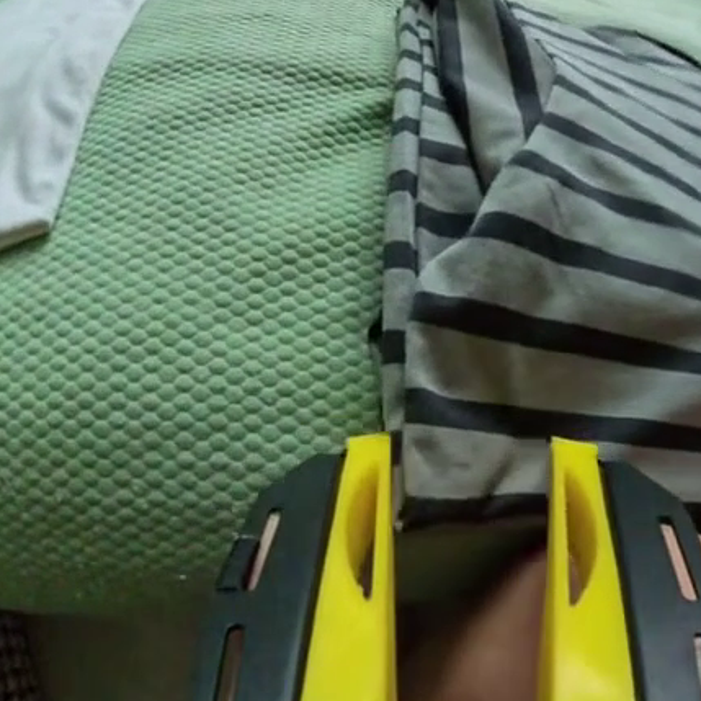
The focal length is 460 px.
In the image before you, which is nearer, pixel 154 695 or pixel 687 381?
pixel 687 381

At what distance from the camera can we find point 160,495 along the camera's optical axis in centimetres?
18.3

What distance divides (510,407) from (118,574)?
19.2cm

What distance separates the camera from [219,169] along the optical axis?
0.235 meters

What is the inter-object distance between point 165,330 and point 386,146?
0.157 m

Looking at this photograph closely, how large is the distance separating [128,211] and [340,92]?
0.142 metres

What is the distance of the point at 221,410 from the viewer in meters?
0.190

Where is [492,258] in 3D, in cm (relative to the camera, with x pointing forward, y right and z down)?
(19.0, 5.8, -4.1)

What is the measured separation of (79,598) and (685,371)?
0.324 metres

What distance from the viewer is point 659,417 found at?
0.182m

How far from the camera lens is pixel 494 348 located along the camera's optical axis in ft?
0.608

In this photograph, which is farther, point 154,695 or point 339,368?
point 154,695

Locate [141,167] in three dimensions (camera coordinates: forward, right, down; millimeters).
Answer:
(235, -114, -100)

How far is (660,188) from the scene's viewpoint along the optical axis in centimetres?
22.1

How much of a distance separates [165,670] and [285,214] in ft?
1.969

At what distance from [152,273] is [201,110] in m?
0.111

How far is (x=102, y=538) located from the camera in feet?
0.595

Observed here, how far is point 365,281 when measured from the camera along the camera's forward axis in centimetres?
21.7

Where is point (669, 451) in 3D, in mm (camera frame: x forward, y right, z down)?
(178, 151, 43)

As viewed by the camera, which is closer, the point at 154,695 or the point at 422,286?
the point at 422,286

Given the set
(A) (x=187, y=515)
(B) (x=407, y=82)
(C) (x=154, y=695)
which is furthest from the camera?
(C) (x=154, y=695)

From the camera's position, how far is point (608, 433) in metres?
0.179

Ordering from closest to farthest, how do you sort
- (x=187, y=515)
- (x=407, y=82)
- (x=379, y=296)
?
(x=187, y=515)
(x=379, y=296)
(x=407, y=82)
